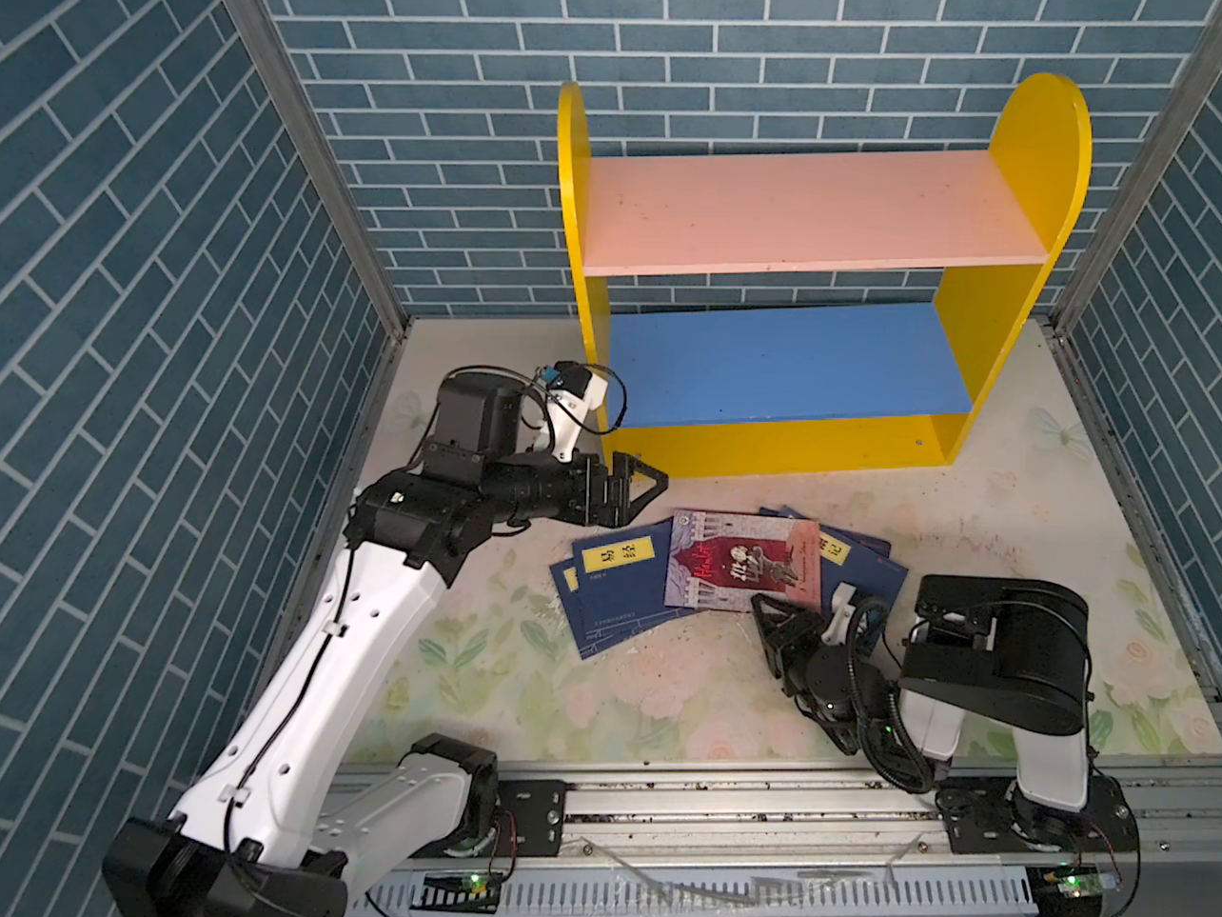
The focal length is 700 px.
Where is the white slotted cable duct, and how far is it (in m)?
(573, 885), 0.716 m
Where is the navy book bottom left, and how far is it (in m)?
(564, 574), 0.927 m
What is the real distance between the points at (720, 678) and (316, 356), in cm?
73.8
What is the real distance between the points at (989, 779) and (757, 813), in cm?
25.8
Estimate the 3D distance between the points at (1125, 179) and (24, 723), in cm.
142.9
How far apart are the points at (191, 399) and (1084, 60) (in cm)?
117.2
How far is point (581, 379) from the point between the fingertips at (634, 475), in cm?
12.4
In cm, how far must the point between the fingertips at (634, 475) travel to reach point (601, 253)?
23.4
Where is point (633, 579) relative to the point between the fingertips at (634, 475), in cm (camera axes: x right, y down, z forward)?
-2.0, 16.0, 18.6
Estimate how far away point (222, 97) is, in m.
0.842
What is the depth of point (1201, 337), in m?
0.943
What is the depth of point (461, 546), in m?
0.511
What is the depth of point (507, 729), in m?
0.818
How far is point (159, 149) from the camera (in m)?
0.738
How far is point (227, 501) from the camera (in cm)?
83.4
